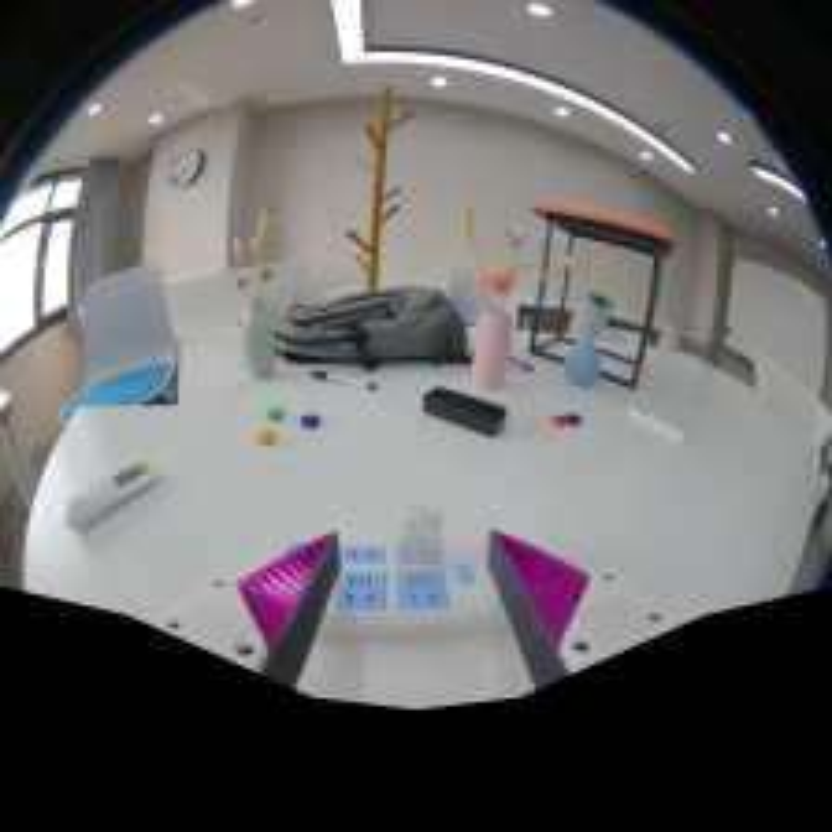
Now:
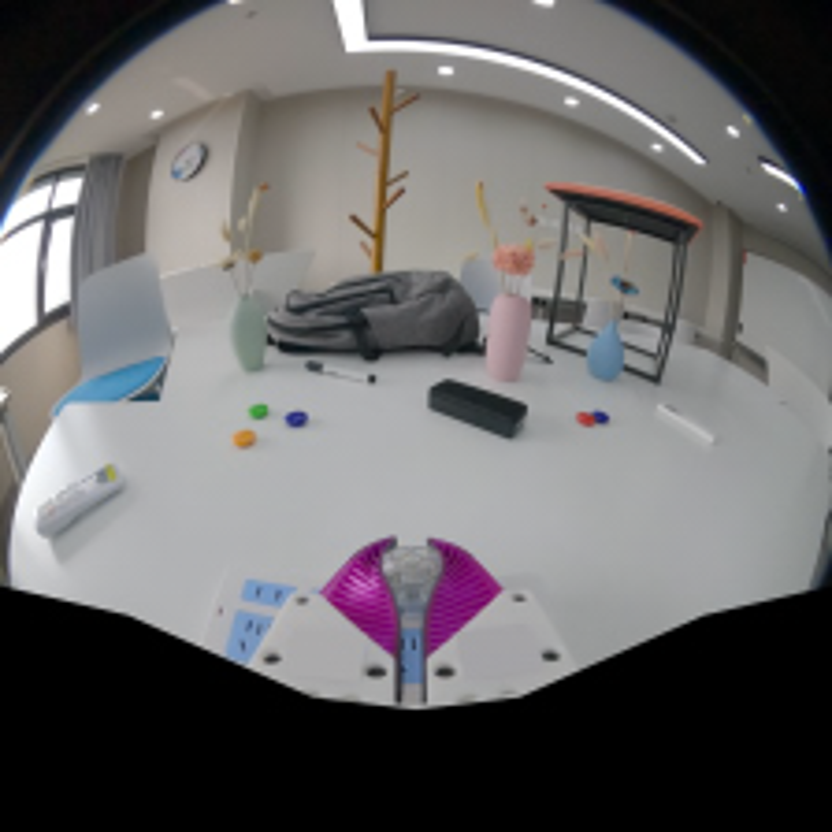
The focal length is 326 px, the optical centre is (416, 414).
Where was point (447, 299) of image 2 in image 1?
[438, 314]
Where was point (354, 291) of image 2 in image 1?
[355, 306]
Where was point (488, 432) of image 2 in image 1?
[474, 432]
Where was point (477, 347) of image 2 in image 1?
[465, 357]
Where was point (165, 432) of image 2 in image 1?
[188, 432]
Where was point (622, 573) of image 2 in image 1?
[585, 543]
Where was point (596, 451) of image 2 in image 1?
[567, 447]
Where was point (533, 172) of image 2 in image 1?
[522, 183]
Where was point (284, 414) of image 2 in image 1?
[297, 416]
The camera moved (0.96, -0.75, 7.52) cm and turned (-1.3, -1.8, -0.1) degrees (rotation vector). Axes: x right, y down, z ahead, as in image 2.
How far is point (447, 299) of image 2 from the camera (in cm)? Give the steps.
In image 1: (438, 314)
Lens distortion: small
Without the rotation = (438, 314) rotated by (1.3, 1.8, 0.1) degrees = (449, 306)
Parallax in y = 306 − 299 = 7 px, too small to triangulate
Depth by eye ≈ 65.5 cm
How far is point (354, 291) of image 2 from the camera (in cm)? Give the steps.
In image 1: (355, 306)
Lens distortion: too large to triangulate
Depth by eye ≈ 64.4 cm
